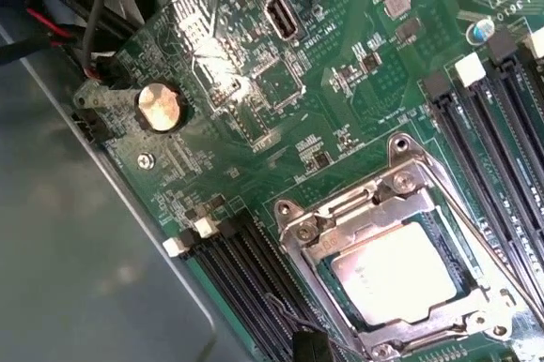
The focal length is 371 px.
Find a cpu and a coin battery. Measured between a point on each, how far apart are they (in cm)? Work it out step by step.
Cpu: pixel (395, 273), depth ≈ 15.8 cm
Coin battery: pixel (159, 105), depth ≈ 15.9 cm
Offset across the image ≈ 12.5 cm
Depth offset = 15.9 - 15.8 = 0.1 cm
Total distance = √(offset across the image² + depth offset²) = √(12.5² + 0.1²) = 12.5 cm
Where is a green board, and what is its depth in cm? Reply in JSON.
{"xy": [265, 122], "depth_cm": 15.6}
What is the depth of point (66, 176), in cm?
15.8
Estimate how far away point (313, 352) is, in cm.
12.5
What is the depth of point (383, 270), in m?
0.159
